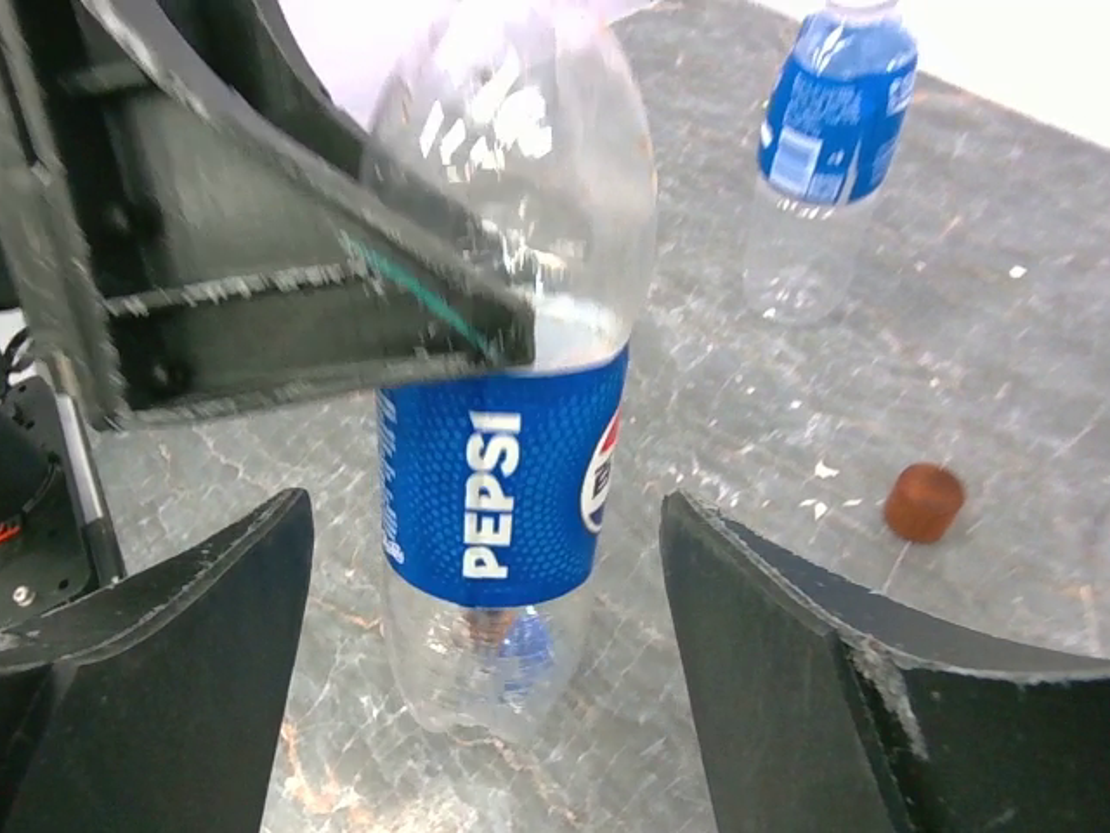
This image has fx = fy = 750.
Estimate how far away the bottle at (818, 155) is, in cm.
36.9
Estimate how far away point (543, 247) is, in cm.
14.5
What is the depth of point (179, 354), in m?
0.145
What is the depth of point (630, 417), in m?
0.437
